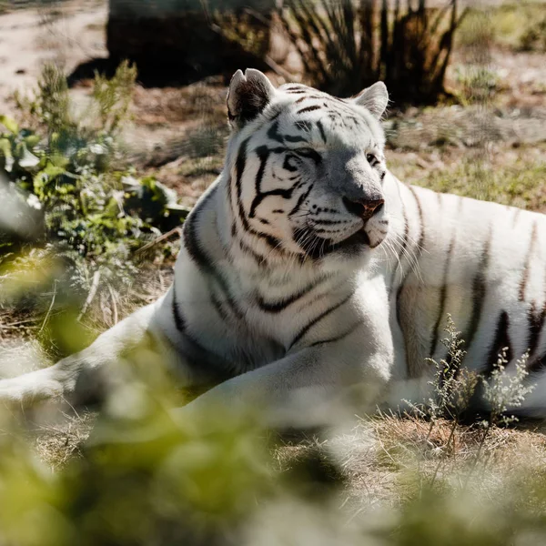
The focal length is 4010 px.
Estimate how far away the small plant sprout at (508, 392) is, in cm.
607.7
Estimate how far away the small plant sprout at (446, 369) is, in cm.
647.1
